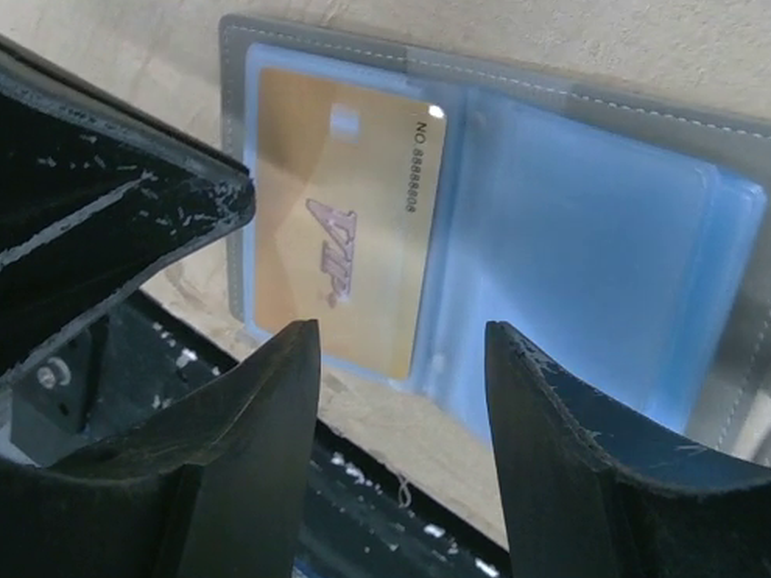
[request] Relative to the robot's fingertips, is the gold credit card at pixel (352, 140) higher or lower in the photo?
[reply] In the photo, the gold credit card at pixel (352, 140) appears higher than the robot's fingertips.
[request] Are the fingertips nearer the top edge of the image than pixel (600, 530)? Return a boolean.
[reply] True.
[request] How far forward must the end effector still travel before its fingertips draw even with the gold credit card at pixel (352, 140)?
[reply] Something like 5.7 cm.
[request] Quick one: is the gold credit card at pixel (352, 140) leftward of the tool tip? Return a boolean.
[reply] true
